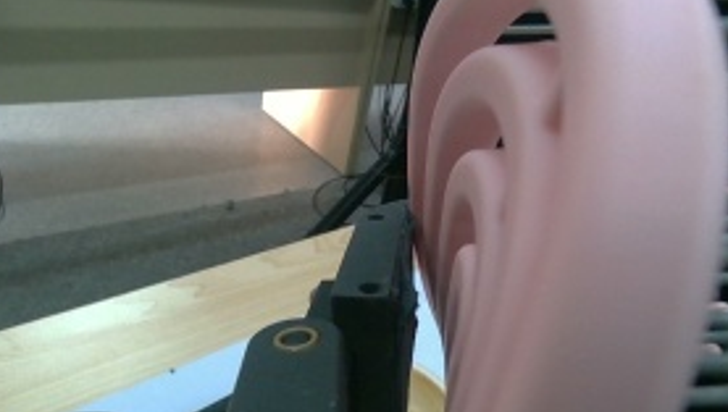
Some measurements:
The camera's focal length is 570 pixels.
How far does the camera sit from the surface at [295, 59] in m? Just the number.
1.74
How far back from the lens is the surface at [282, 166] in m? Just the number.
2.01
What's the camera's distance to the surface at [306, 171] in m? Just the number.
2.00
farther from camera: the surface at [348, 232] than the surface at [358, 64]? (yes/no)
no
Can you tell how far the surface at [3, 6] is from the camera in m? Just the number.
1.26
How far is the surface at [695, 206] from me, looking through this camera in m? Just the number.
0.04
For the log: distance between the surface at [695, 206] and the surface at [295, 59] in m? Just the number.
1.77
How far do you reckon the surface at [306, 171] is from the surface at [282, 166] in m? Just the number.
0.08
